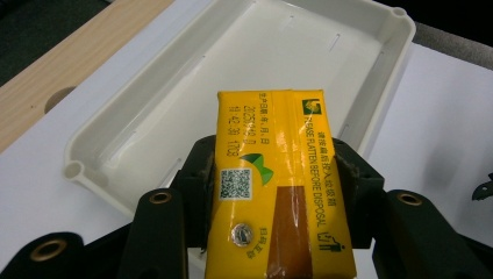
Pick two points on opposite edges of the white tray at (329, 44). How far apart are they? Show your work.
True size ≈ 31.4 cm
Edge pixels: (75, 133), (407, 47)
Size in the image = √((407 - 75)² + (133 - 47)²) = 343 px
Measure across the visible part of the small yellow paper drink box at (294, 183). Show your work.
True size ≈ 4.0 cm
Edge pixels: (215, 184), (339, 183)
Size in the image = √((339 - 215)² + (184 - 183)²) = 124 px
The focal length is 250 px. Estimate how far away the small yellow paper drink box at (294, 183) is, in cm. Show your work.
Depth = focal length · true size / size in the image = 250 · 4.0 / 124 = 8.1 cm
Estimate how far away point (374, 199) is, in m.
0.076
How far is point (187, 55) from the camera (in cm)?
27.5
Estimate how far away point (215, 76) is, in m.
0.275
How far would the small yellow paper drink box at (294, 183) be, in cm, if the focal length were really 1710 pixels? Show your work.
Depth = focal length · true size / size in the image = 1710 · 4.0 / 124 = 55.2 cm
